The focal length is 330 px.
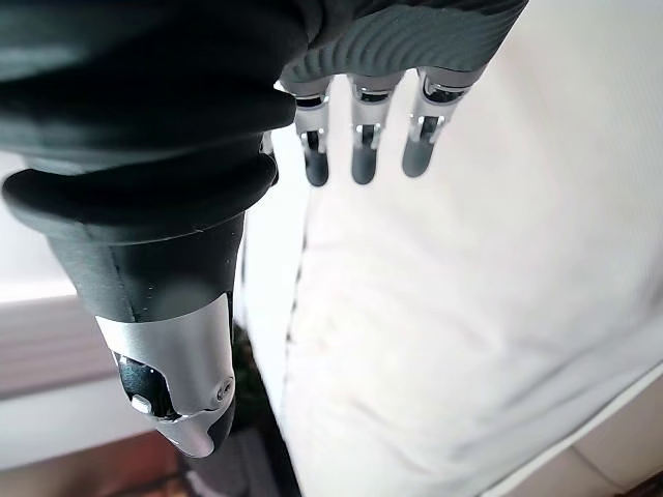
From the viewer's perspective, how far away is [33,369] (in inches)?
69.23

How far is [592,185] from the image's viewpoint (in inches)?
10.95

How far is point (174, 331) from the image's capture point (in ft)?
0.22

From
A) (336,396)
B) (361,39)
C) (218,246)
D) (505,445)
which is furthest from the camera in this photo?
(336,396)

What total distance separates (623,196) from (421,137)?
0.23 m

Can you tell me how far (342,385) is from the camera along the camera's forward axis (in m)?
0.59

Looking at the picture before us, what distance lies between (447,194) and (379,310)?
190 millimetres

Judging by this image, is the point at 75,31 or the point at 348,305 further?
the point at 348,305

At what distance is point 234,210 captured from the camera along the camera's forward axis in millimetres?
61

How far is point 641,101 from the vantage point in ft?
0.80

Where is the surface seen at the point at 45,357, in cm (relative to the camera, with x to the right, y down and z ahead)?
(-149.0, 51.5, 176.9)

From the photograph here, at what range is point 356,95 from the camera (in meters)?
0.13

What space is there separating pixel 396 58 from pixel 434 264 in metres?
0.32

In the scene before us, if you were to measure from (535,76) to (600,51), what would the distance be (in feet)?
0.15

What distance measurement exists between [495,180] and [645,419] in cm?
37.1

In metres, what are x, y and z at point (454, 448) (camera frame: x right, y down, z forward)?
(0.200, 0.272, 0.479)

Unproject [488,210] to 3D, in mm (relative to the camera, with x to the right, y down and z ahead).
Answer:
(171, -53, 328)

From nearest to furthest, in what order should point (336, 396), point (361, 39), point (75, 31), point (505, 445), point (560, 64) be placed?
point (75, 31), point (361, 39), point (560, 64), point (505, 445), point (336, 396)

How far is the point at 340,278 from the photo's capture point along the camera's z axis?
0.54 meters

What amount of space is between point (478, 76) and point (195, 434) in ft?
0.47

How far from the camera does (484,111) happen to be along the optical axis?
1.046 feet

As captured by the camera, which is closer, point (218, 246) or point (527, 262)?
point (218, 246)

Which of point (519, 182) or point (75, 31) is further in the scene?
point (519, 182)
